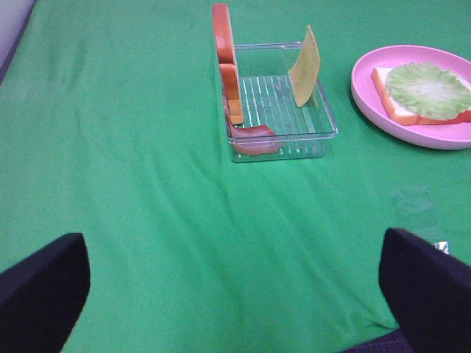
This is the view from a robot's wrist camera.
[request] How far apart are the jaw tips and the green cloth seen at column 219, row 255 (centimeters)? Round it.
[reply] 27 centimeters in a straight line.
